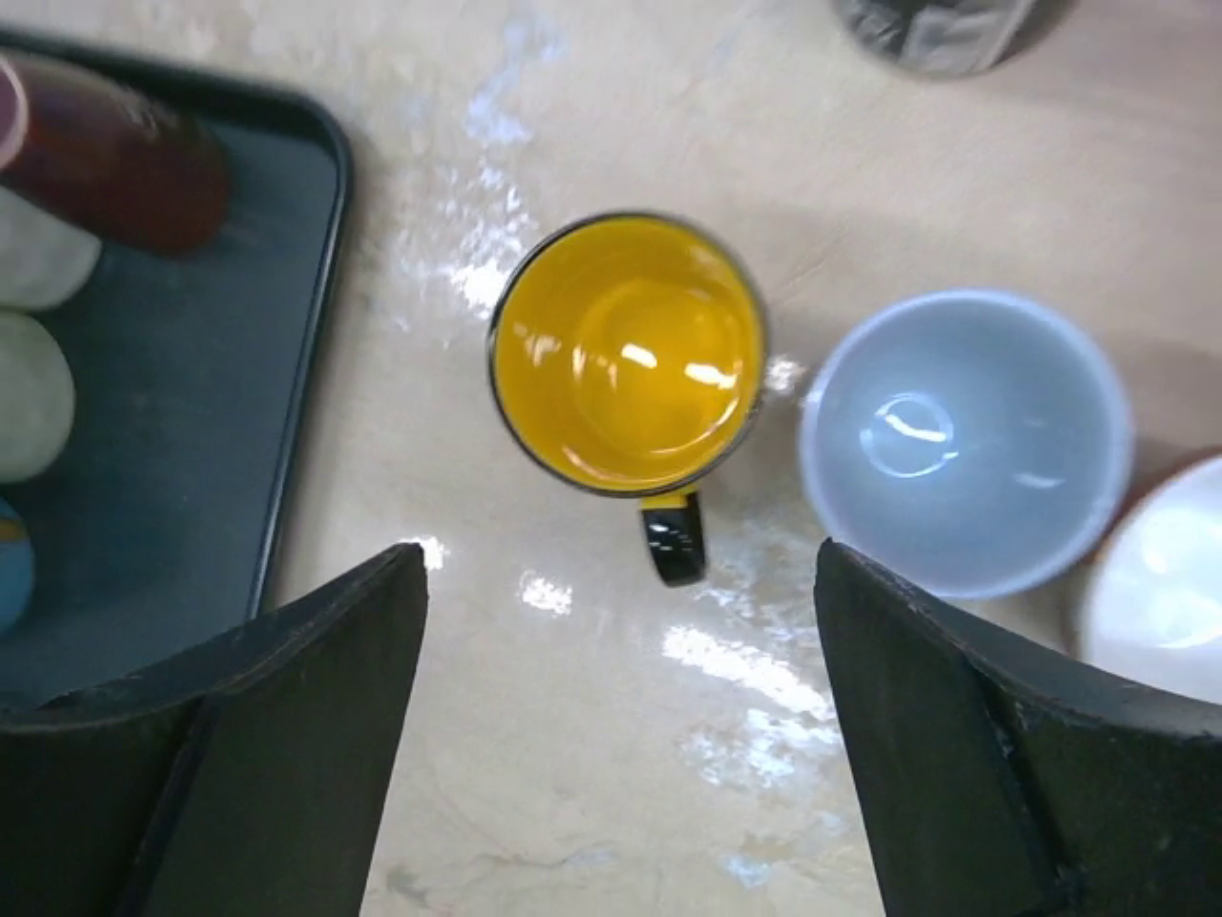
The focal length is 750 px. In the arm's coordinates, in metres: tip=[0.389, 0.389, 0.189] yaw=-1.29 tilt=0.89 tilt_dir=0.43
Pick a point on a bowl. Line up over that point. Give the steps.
Bowl: pixel (965, 438)
Going straight down, the gripper lands at: (676, 527)
Offset right in the picture ~ 0.100 m
Offset up in the picture ~ 0.029 m
Picture right, in the arm's axes = (cos(yaw), sin(yaw)) = (cos(-1.29), sin(-1.29)) = (0.277, -0.961)
Picture up, in the arm's axes = (-sin(yaw), cos(yaw)) = (0.961, 0.277)
Move = offset right * picture right + offset up * picture up = 0.100 * (0.277, -0.961) + 0.029 * (0.961, 0.277) = (0.056, -0.088) m
Goal = tip + move = (0.389, 0.389) + (0.056, -0.088) = (0.445, 0.301) m
Length of the move = sqrt(0.056**2 + (-0.088)**2) = 0.104 m
Lined up before moving (within 0.02 m)? 0.104 >= 0.02, so no
